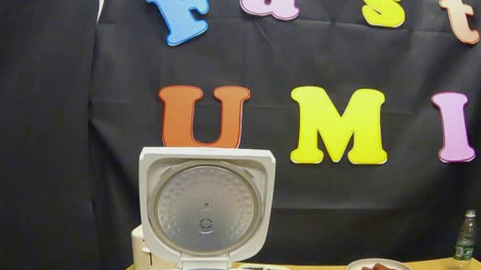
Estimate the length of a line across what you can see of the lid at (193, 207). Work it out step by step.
Actual span: about 22.1 cm
Endpoints: (140, 207), (271, 207)
Span in the image = 271 - 140 = 131 px
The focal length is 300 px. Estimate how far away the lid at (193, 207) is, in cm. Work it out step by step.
Distance from the camera = focal length * actual span / span in the image = 300 * 22.1 / 131 = 50.6 cm
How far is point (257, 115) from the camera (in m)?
1.005
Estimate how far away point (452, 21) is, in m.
0.870
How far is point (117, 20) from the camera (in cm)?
103.2
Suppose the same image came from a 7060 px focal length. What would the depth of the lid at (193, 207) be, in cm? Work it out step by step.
Distance from the camera = focal length * actual span / span in the image = 7060 * 22.1 / 131 = 1191.0 cm
